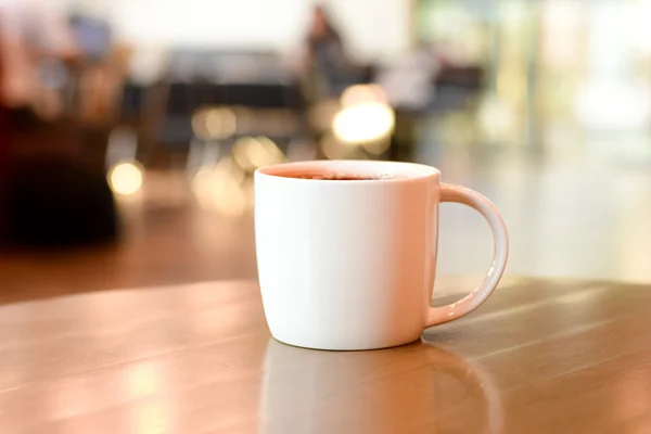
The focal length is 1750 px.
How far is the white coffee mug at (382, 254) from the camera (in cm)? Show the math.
Edge pixels: (256, 254), (508, 254)
True size: about 11.7 cm
Size in the image = 508 - 256 = 252 px
Distance from the camera = focal length * true size / size in the image = 1750 * 11.7 / 252 = 81.2 cm
